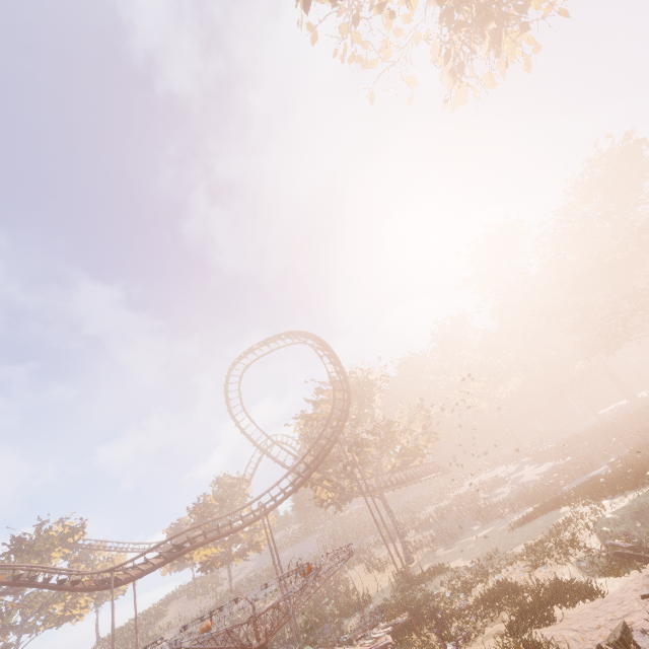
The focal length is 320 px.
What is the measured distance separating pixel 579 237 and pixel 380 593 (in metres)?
57.3

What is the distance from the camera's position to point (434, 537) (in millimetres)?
32406

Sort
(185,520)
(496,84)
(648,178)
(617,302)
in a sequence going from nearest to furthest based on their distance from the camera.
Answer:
(496,84) < (617,302) < (648,178) < (185,520)

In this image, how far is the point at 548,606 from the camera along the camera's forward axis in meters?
10.5

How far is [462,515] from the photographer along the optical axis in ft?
120

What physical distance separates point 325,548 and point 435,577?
124ft

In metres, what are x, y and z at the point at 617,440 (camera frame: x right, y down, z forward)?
(31.98, 12.69, 35.47)

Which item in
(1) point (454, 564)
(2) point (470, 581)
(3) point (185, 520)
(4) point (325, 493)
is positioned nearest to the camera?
(2) point (470, 581)

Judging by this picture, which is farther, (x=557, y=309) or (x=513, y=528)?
(x=557, y=309)

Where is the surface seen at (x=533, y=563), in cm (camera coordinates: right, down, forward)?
(939, 1071, 1455)

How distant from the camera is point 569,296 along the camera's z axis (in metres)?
51.9

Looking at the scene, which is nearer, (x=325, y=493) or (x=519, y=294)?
(x=325, y=493)

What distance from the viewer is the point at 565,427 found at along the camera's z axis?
2277 inches

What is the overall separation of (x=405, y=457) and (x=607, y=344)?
3503cm

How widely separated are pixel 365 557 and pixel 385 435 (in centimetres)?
1612

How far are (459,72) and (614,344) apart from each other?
48.7 metres

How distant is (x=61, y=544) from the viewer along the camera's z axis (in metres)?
44.2

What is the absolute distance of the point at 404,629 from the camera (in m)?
14.8

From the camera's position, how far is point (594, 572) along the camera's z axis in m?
11.5

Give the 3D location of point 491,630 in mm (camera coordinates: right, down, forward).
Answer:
(5422, 9937, 10547)

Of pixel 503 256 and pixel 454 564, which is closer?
pixel 454 564

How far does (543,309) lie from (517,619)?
177 ft

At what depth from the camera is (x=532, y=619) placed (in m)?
9.83
